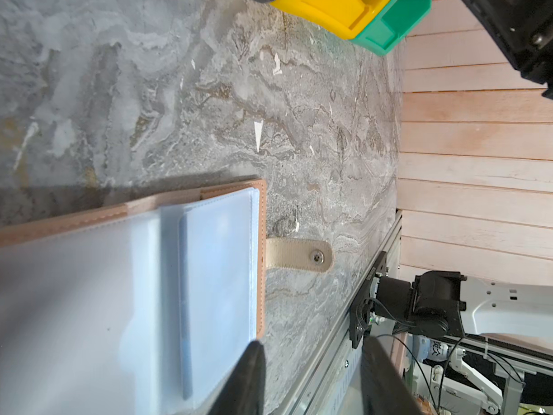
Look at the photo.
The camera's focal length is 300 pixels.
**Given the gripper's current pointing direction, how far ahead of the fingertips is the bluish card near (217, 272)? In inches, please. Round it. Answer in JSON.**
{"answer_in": 2}

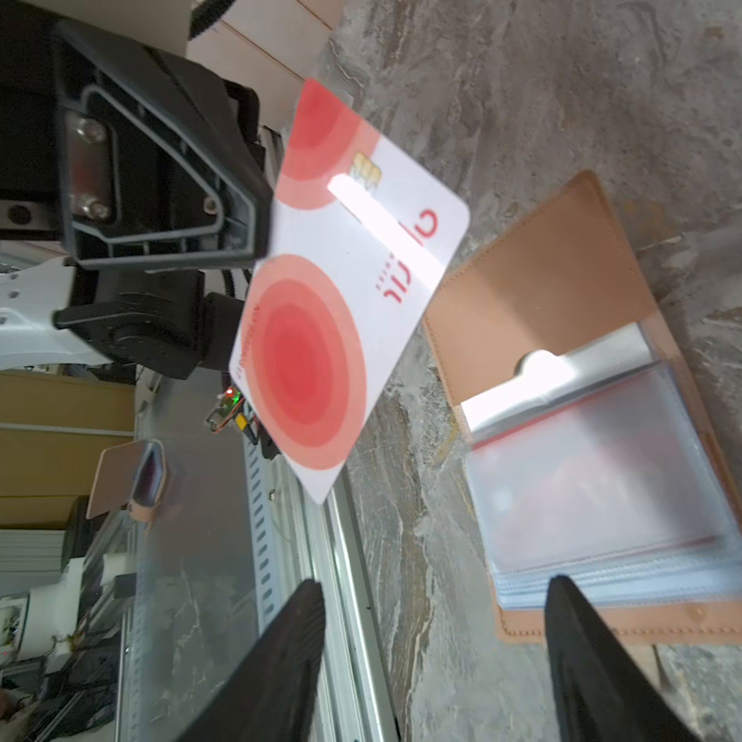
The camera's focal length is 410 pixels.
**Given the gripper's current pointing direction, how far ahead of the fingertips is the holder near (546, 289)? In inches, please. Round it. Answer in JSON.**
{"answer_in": 4}

